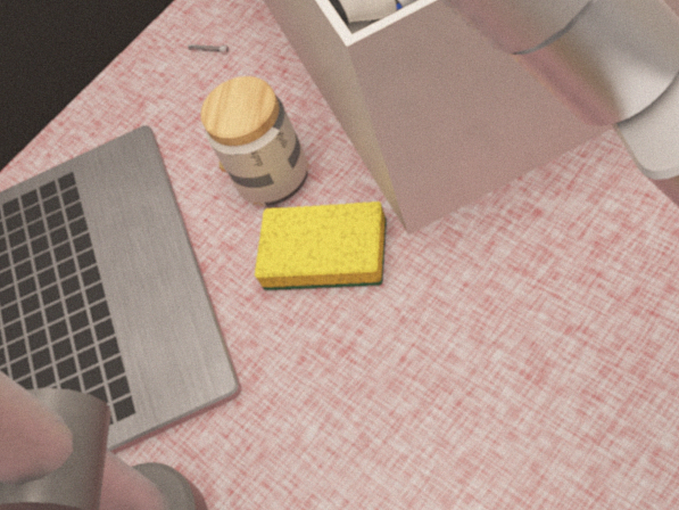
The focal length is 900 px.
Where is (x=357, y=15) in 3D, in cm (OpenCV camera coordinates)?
(1.7, -22.1, 83.3)

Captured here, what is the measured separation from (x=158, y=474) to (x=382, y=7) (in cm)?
45.9

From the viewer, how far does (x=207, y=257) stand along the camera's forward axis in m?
0.77

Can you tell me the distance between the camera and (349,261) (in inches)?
27.54

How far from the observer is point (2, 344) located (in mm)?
755

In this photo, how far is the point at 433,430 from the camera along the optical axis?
2.105ft

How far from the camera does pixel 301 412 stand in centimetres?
67.3

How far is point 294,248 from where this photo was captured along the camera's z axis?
718 mm

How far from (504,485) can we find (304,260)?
0.23 metres

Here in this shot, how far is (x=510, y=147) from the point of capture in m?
0.70

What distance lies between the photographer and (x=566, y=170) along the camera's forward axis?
726 millimetres

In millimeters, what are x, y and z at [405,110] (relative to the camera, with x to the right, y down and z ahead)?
(45, -98, 614)

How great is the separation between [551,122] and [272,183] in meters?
0.23

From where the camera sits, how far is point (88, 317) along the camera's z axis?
749 mm

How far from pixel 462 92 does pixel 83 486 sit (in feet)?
1.16

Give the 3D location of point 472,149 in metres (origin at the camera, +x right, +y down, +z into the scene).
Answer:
(0.100, -0.079, 0.679)

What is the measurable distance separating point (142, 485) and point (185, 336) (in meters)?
0.16

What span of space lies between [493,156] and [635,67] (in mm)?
431
